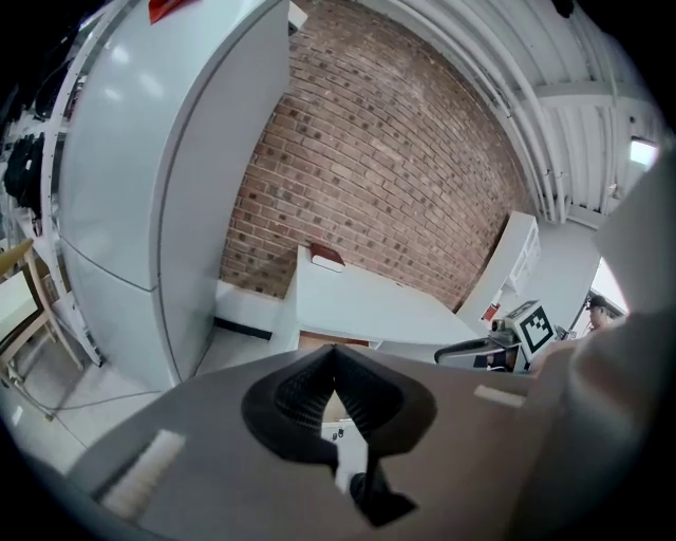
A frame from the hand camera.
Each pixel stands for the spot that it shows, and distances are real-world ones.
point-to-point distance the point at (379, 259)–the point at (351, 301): 22 inches
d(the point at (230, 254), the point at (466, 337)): 58 inches
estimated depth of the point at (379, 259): 41 inches
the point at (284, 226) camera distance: 33 inches
